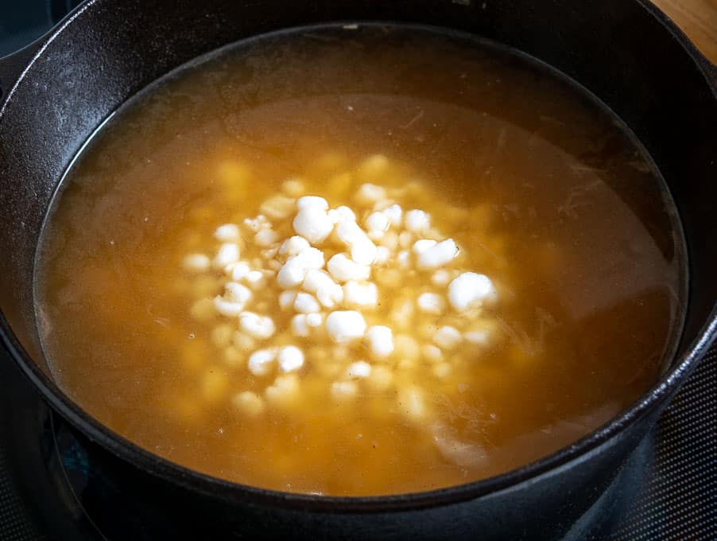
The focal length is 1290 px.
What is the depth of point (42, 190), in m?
0.51
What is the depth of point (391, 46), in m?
0.56
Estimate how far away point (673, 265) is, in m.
0.49
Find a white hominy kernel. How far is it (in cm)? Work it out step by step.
Position in the image: (470, 290)
Edge pixels: (448, 298), (492, 282)
Span in the image = sqrt((492 - 448)^2 + (298 - 282)^2) = 47 px
Actual span: about 1.7 cm
Distance from the camera = focal length * actual span / span in the image = 1290 * 1.7 / 47 = 46.7 cm
